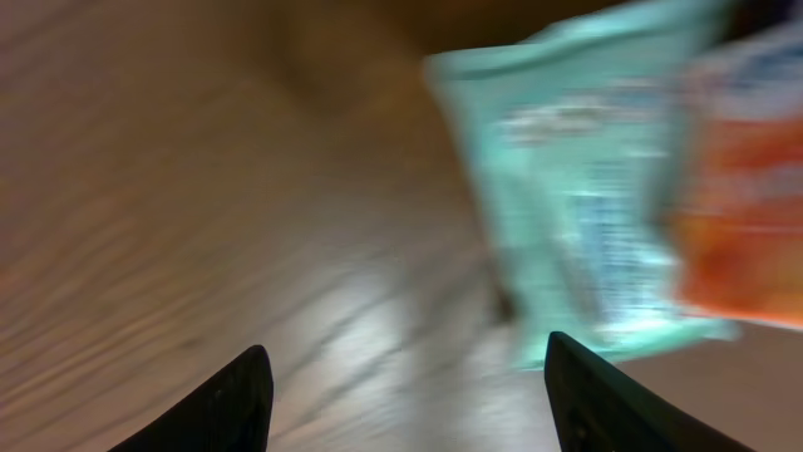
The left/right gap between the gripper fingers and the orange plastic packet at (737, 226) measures 10.7 centimeters right.
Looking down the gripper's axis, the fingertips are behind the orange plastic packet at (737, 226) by 4.4 centimeters.
